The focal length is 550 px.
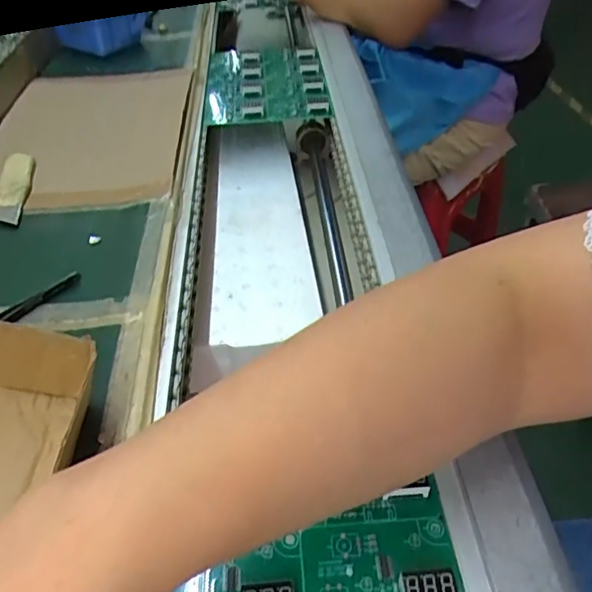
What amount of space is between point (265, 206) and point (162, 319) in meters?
0.231

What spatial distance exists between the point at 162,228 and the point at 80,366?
0.165 m

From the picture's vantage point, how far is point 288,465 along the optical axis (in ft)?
0.576

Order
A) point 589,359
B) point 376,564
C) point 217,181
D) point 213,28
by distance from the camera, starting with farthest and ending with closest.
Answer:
point 213,28 > point 217,181 > point 376,564 > point 589,359

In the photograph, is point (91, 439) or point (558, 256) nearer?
point (558, 256)

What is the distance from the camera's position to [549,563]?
24.0 centimetres

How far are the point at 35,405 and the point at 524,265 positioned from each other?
0.257 m

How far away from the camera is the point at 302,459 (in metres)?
0.178

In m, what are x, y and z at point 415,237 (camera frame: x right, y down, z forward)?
(0.089, -0.043, 0.410)

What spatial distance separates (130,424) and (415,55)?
0.906 metres

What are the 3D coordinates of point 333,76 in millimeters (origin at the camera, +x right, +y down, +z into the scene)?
(48, -278, 699)

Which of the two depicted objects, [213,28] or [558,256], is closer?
[558,256]

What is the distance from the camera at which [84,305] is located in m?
0.367

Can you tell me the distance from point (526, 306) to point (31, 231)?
377 millimetres

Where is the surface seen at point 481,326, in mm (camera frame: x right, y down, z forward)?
(74, 12, 219)

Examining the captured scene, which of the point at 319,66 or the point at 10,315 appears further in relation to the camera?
the point at 319,66

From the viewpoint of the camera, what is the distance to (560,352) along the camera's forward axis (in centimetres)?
21.9

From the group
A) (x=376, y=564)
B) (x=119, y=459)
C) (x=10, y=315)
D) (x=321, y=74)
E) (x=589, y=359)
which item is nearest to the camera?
(x=119, y=459)

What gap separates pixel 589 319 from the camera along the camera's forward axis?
0.211 meters

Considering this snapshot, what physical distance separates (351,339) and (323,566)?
0.120 metres

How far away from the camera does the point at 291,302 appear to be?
0.455m

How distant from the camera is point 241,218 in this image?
1.800 feet

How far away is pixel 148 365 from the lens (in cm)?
32.6
